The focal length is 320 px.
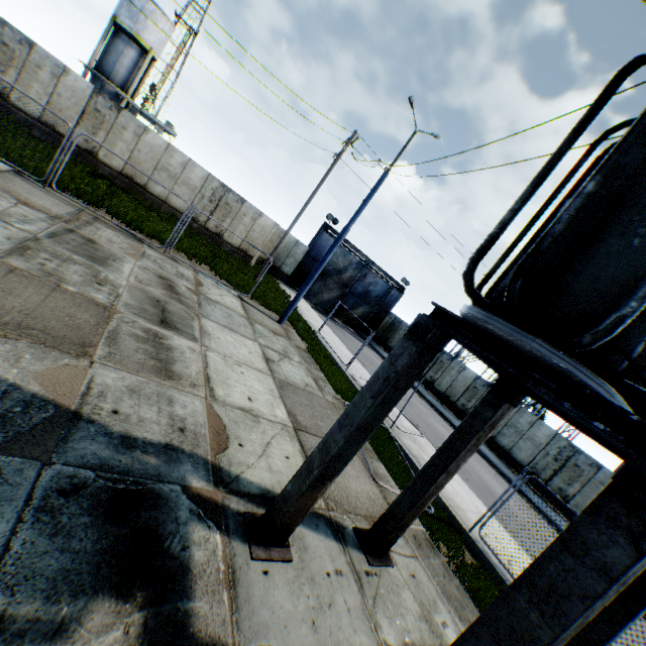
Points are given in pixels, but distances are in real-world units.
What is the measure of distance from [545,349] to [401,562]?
5036 millimetres

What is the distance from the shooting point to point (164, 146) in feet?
58.1

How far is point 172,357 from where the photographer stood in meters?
6.45

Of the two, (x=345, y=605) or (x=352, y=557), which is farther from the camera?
(x=352, y=557)

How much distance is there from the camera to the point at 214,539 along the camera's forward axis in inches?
146

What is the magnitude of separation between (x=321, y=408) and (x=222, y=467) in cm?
455

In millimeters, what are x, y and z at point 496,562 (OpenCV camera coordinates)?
(4126, 5714, 7699)

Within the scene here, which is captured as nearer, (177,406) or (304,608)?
(304,608)

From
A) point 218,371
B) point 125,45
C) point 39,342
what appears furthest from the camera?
point 125,45

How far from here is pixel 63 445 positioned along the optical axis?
3.55m

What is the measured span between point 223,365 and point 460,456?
17.2 ft

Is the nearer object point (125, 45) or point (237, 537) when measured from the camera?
point (237, 537)

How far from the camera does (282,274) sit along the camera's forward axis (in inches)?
1053

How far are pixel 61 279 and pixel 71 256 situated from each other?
4.56 feet

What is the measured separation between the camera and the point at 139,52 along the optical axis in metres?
28.8

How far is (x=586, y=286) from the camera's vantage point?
7.70 feet

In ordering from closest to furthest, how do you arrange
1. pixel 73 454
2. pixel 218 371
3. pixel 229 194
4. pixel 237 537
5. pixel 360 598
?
pixel 73 454 → pixel 237 537 → pixel 360 598 → pixel 218 371 → pixel 229 194

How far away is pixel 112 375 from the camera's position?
4.95m

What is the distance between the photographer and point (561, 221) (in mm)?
2279

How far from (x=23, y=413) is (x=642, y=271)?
585 cm

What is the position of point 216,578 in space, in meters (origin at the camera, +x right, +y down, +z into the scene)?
(-1.11, 2.66, 3.36)

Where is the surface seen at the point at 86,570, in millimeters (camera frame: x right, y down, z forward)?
(-2015, 2110, 2750)

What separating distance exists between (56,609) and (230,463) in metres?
2.57
